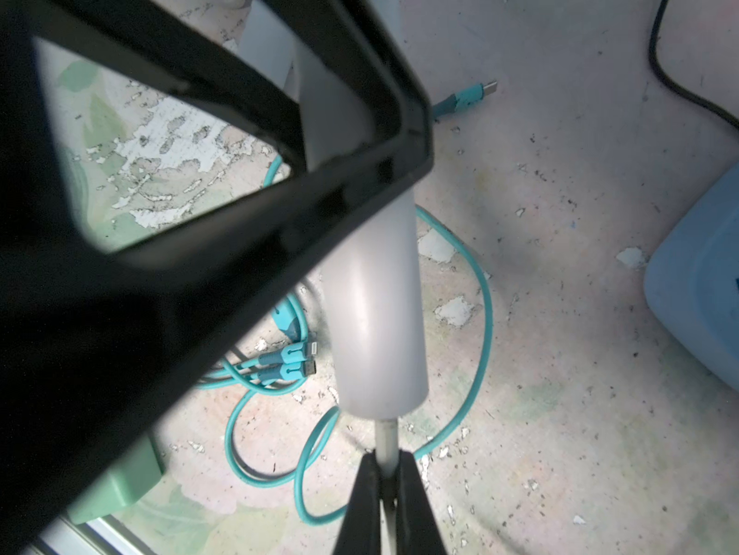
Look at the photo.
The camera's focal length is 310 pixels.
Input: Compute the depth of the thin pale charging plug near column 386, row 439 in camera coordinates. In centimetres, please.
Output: Maybe 8.3 cm.
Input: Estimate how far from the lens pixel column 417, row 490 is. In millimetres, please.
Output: Its depth is about 75 mm.
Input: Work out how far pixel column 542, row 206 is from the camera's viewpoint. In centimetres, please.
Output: I'd estimate 16.3 cm.
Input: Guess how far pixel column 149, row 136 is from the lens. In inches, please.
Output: The depth is 7.4 in.
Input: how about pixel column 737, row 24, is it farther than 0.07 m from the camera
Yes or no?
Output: yes
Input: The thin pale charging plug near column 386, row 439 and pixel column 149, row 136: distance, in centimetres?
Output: Looks like 20.4 cm.
